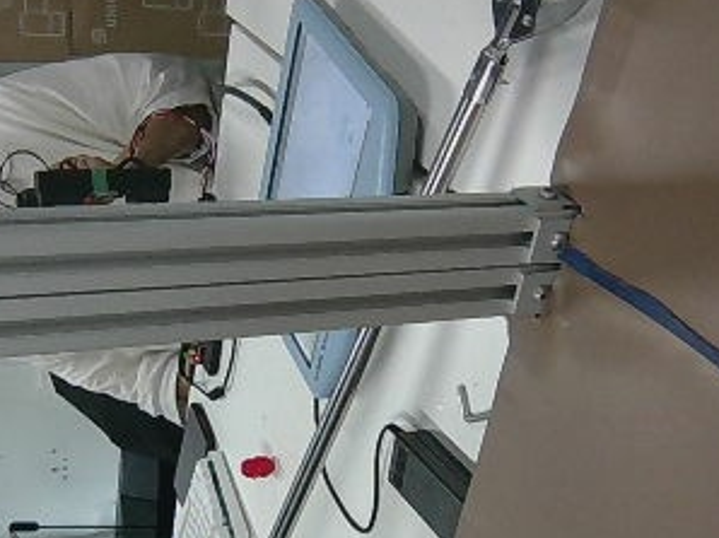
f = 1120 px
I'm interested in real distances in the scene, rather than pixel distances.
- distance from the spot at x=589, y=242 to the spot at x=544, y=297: 40 mm
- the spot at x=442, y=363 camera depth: 868 mm
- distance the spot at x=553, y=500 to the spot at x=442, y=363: 250 mm
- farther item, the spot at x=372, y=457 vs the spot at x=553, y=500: The spot at x=372, y=457
